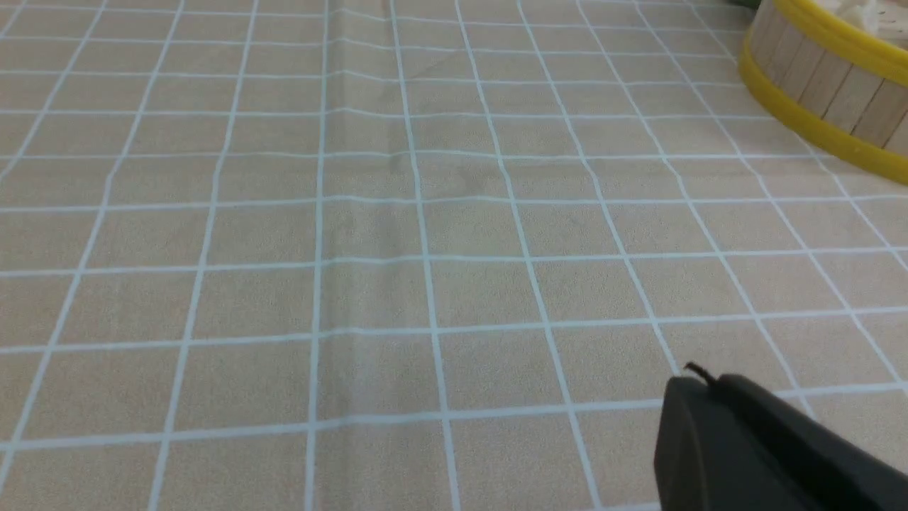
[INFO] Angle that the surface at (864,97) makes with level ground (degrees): 89°
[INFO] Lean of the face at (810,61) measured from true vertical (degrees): 3°
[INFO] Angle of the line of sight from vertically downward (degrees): 45°
